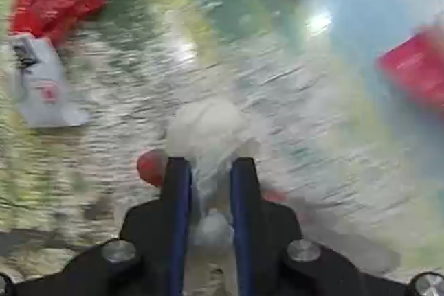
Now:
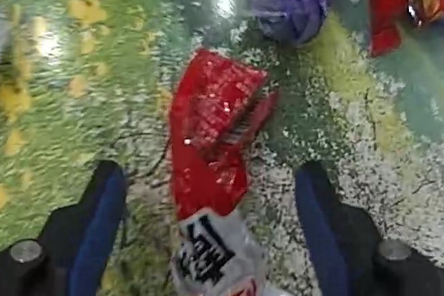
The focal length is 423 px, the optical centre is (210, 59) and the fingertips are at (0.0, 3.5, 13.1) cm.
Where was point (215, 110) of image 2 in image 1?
out of view
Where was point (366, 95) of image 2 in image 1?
[184, 7]
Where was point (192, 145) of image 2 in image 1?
[31, 16]
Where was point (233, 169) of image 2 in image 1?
[56, 29]
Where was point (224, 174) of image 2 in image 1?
[50, 31]
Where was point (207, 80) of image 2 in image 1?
out of view
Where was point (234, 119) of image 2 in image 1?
[66, 5]
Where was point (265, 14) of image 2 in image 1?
out of view
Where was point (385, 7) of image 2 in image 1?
out of view
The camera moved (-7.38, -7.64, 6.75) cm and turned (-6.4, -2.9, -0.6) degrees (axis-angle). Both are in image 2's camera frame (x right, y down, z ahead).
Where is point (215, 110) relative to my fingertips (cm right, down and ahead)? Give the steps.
Same point in image 1: out of view, so can't triangulate
Depth: about 14.0 cm
Right of the camera = (x - centre x) * depth / focal length = (215 - 210) * 14.0 / 423 = 0.2 cm
Down from the camera = (y - centre y) * depth / focal length = (110 - 59) * 14.0 / 423 = 1.7 cm
From the fingertips = (right, down, depth) - fingertips = (0.2, 1.7, 14.0) - (0.0, 3.5, 13.1) = (0.2, -1.8, 0.9) cm
Between the fingers? maybe
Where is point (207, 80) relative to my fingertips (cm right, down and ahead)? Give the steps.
Same point in image 1: out of view, so can't triangulate
Depth: about 14.9 cm
Right of the camera = (x - centre x) * depth / focal length = (207 - 210) * 14.9 / 423 = -0.1 cm
Down from the camera = (y - centre y) * depth / focal length = (80 - 59) * 14.9 / 423 = 0.7 cm
From the fingertips = (right, down, depth) - fingertips = (-0.1, 0.7, 14.9) - (0.0, 3.5, 13.1) = (-0.1, -2.8, 1.8) cm
Between the fingers? no
